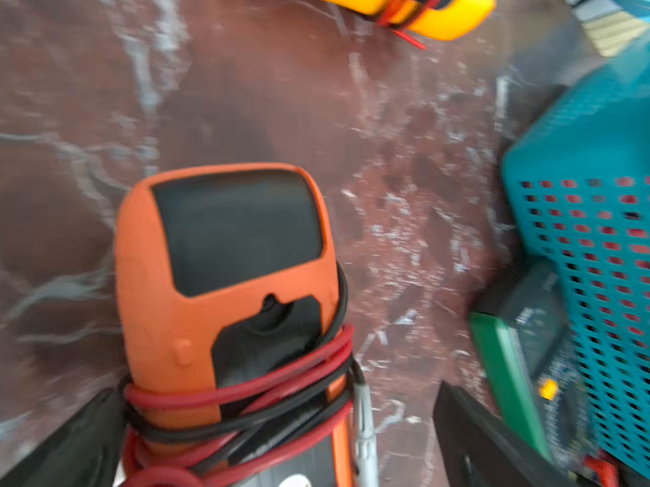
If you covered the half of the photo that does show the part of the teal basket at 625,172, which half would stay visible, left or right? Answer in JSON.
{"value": "left"}
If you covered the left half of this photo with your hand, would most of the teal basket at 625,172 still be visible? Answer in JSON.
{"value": "yes"}
